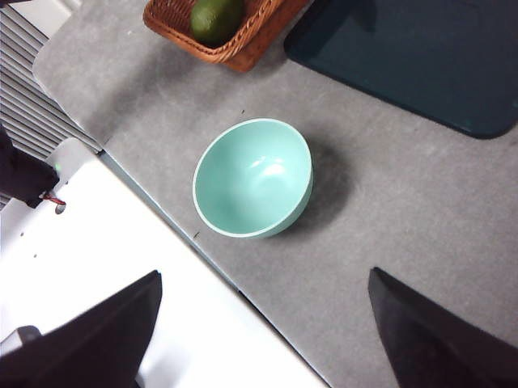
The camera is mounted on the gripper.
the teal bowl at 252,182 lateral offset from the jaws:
0.014 metres left.
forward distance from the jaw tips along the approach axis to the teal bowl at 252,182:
0.265 metres.
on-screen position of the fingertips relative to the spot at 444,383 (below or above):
Above.
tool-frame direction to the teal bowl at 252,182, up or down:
Down.
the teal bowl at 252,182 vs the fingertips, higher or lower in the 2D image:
Higher.
